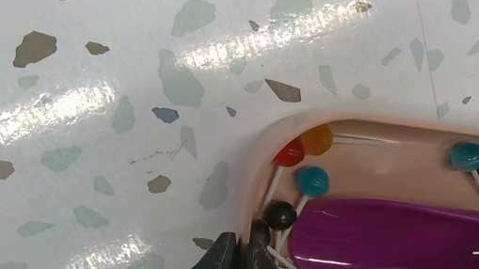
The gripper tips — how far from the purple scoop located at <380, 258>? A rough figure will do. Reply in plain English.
Straight-line range from the fingertips to the purple scoop located at <380, 258>: 63 mm.
